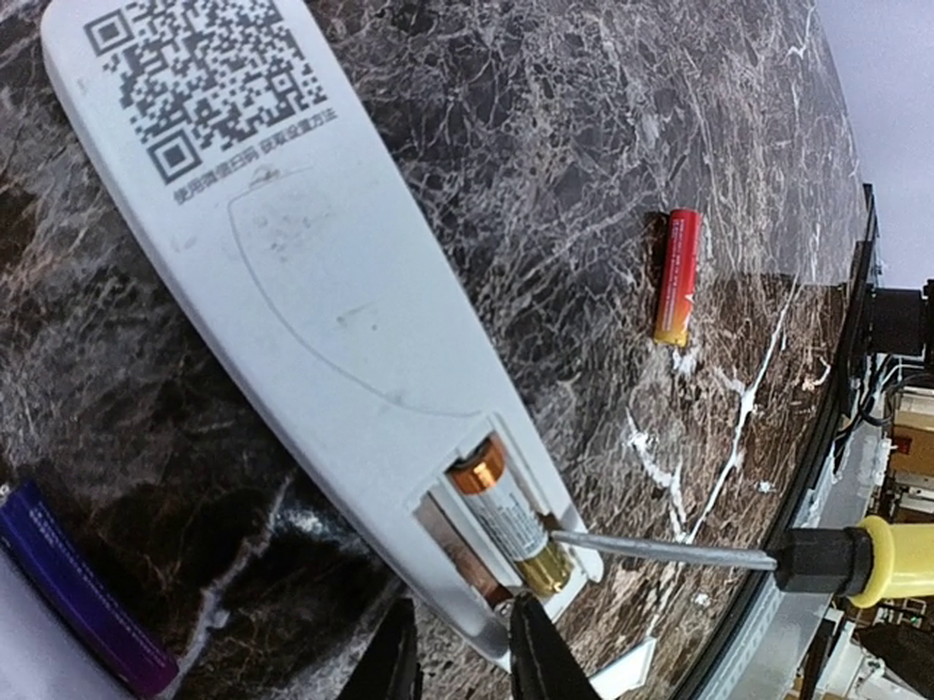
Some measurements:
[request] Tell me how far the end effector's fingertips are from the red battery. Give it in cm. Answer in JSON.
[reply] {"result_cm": 10.4}
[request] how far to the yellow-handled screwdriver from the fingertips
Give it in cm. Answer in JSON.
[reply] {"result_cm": 6.9}
